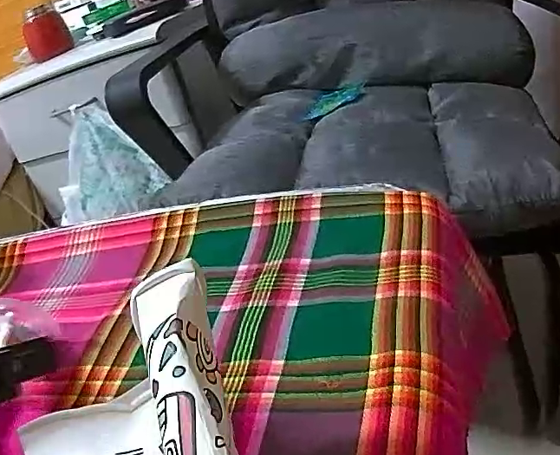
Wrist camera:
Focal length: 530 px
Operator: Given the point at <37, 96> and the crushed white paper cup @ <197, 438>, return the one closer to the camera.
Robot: The crushed white paper cup @ <197, 438>.
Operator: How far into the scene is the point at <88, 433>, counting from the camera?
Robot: 13.5 centimeters.
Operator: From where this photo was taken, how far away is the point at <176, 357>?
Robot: 11.7 centimeters.
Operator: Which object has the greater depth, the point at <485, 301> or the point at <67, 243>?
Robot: The point at <67, 243>.
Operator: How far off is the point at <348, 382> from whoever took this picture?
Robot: 19.9 centimeters.
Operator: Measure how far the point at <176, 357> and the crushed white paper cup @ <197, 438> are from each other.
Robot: 2.0 centimeters.
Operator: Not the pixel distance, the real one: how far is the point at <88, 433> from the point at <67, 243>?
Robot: 24.7 centimeters.
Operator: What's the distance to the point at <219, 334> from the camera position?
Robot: 24.3 centimeters.
